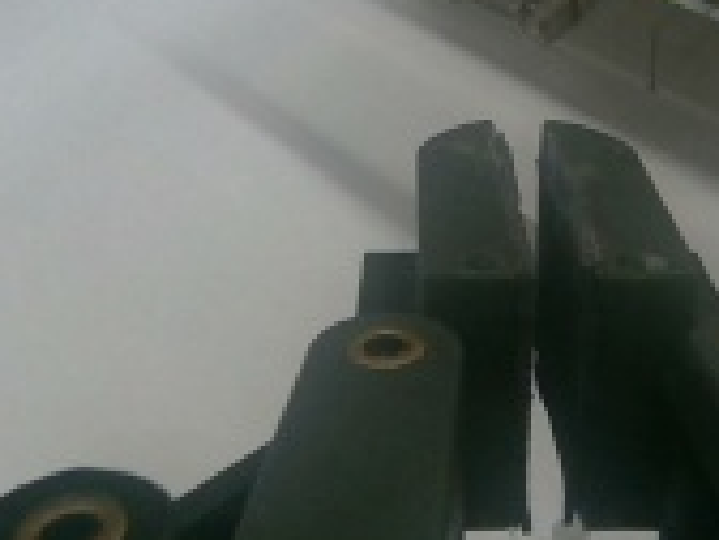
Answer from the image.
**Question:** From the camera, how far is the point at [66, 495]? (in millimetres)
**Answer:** It's roughly 65 millimetres from the lens.

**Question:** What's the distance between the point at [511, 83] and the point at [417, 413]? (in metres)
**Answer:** About 0.250 metres apart.

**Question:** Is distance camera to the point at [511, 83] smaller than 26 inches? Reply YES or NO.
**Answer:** YES

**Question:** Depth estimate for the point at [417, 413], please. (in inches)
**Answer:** 2.6 inches from the camera.

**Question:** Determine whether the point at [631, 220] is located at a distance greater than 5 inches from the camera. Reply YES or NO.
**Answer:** NO

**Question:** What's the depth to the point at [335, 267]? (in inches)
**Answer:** It's about 10.5 inches away.

